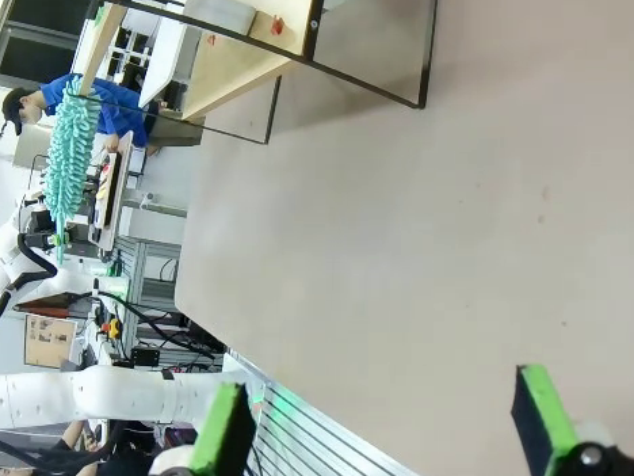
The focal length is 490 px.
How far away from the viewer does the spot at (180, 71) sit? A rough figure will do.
It's 1.73 metres away.
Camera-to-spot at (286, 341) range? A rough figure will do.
I'd estimate 0.70 metres.
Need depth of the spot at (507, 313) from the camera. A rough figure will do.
I'd say 0.40 metres.
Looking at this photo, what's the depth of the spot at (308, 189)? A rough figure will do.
It's about 0.71 metres away.
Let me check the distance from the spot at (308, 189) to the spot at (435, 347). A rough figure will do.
Around 0.33 metres, point to point.
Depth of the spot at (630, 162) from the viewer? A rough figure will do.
It's about 0.32 metres away.
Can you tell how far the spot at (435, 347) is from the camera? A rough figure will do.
Roughly 0.46 metres.
